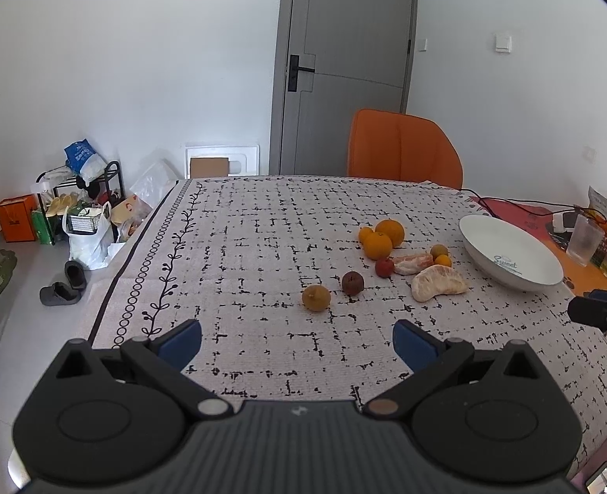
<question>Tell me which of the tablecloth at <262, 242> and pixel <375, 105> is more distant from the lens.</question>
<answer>pixel <375, 105></answer>
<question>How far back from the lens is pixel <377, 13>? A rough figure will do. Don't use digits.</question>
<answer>one hundred thirty-five centimetres</answer>
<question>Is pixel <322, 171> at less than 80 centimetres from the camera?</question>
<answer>no</answer>
